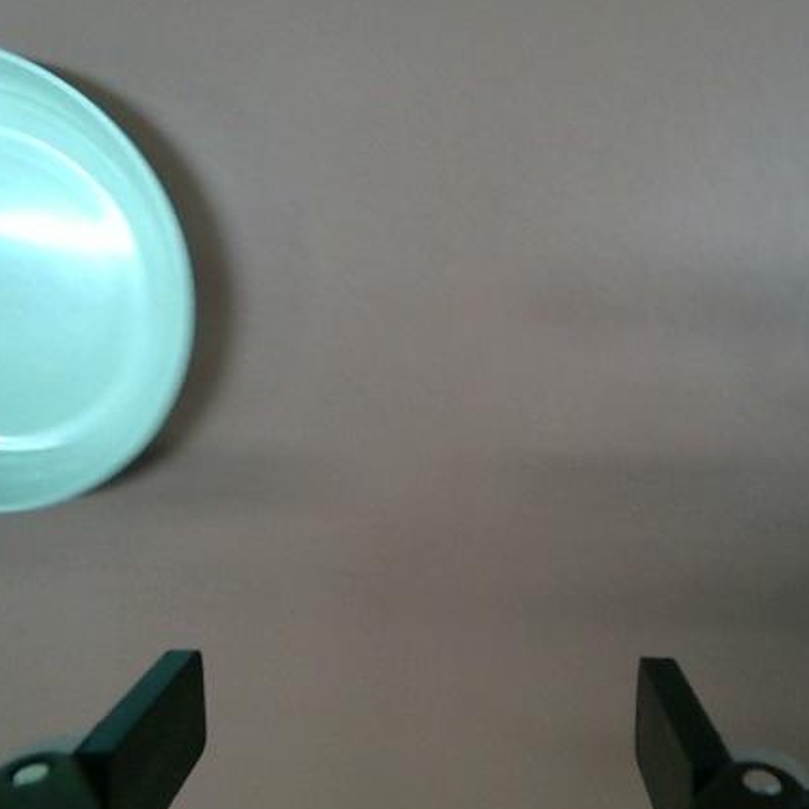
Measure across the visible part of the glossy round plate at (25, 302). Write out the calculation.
Real size ≈ 19.0 cm
Opposite edges: (23, 59), (23, 507)
Size in the image = 507 - 59 = 448 px
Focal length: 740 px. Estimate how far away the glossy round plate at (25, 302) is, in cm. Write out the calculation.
Distance from the camera = focal length * real size / size in the image = 740 * 19.0 / 448 = 31.4 cm
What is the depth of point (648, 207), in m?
0.33
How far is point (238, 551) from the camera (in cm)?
36.3
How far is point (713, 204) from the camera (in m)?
0.33
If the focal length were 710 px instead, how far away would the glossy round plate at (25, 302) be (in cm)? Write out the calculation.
Distance from the camera = focal length * real size / size in the image = 710 * 19.0 / 448 = 30.1 cm
